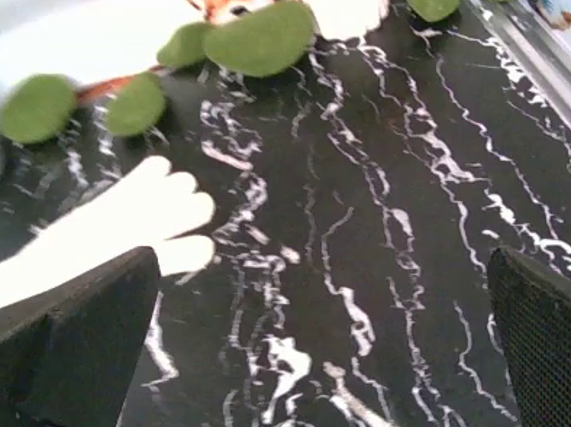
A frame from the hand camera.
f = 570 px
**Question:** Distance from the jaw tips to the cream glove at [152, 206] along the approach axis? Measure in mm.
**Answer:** That'd be 219 mm.

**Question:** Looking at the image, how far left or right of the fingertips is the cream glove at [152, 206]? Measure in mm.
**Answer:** 152 mm left, roughly.

